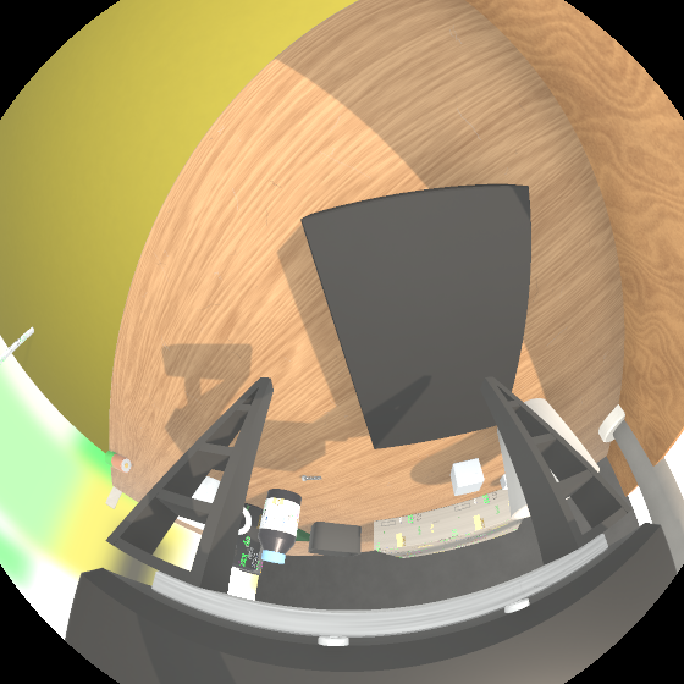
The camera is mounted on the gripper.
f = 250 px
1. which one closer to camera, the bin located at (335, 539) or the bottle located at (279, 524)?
The bottle.
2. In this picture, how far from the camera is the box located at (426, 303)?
4.4 inches.
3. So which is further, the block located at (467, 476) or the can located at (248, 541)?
The can.
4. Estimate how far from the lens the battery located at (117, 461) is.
12.8 inches.
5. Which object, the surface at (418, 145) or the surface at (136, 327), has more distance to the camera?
The surface at (136, 327).
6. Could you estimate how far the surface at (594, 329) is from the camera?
5.5 inches.
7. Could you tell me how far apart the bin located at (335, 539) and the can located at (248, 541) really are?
6.1 inches.
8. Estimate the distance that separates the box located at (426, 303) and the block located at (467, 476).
8.6 inches.
